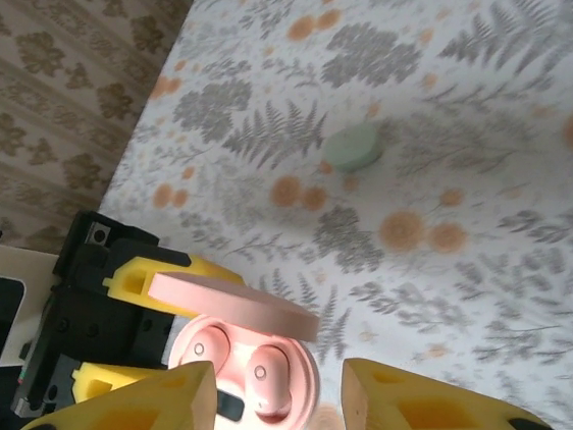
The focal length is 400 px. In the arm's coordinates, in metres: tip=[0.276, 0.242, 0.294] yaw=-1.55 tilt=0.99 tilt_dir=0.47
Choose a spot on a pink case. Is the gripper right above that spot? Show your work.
Pink case: at (256, 318)
Going straight down, the gripper lands at: (474, 388)
Gap right in the picture ~ -0.012 m
Gap up in the picture ~ 0.016 m
Picture right, in the arm's axes = (cos(yaw), sin(yaw)) = (cos(-1.55), sin(-1.55)) = (0.021, -1.000)
Picture up, in the arm's axes = (-sin(yaw), cos(yaw)) = (1.000, 0.021)
Move = gap right * picture right + gap up * picture up = -0.012 * (0.021, -1.000) + 0.016 * (1.000, 0.021) = (0.016, 0.012) m
New position = tip + move = (0.276, 0.242) + (0.016, 0.012) = (0.292, 0.254) m
Length of the move = sqrt(0.016**2 + 0.012**2) = 0.02000 m
Lined up (within 0.02 m)? 0.02000 >= 0.02, so no
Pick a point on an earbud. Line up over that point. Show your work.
Earbud: at (267, 368)
Going straight down, the gripper lands at: (474, 388)
Gap right in the picture ~ -0.024 m
Gap up in the picture ~ 0.004 m
Picture right, in the arm's axes = (cos(yaw), sin(yaw)) = (cos(-1.55), sin(-1.55)) = (0.021, -1.000)
Picture up, in the arm's axes = (-sin(yaw), cos(yaw)) = (1.000, 0.021)
Move = gap right * picture right + gap up * picture up = -0.024 * (0.021, -1.000) + 0.004 * (1.000, 0.021) = (0.003, 0.024) m
New position = tip + move = (0.276, 0.242) + (0.003, 0.024) = (0.279, 0.266) m
Length of the move = sqrt(0.003**2 + 0.024**2) = 0.024 m
Lined up before moving (within 0.02 m)? 0.024 >= 0.02, so no
